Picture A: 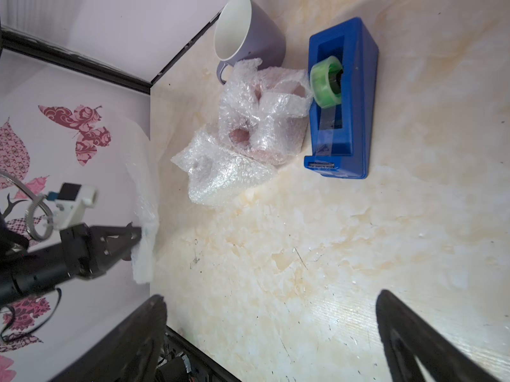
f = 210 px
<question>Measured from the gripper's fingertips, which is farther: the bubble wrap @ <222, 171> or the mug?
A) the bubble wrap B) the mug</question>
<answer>B</answer>
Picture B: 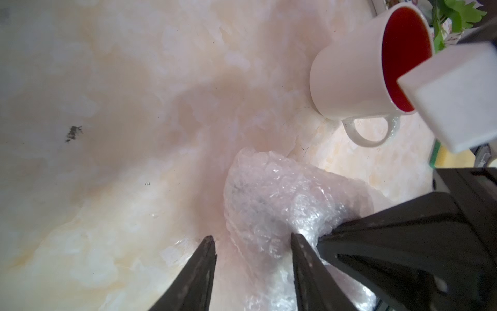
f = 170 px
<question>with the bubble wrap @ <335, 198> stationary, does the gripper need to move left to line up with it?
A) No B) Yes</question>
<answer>A</answer>
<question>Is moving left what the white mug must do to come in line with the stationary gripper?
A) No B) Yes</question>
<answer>B</answer>
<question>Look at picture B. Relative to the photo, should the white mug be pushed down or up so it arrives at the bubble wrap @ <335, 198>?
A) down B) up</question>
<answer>A</answer>
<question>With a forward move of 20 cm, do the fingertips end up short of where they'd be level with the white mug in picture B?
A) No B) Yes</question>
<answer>A</answer>
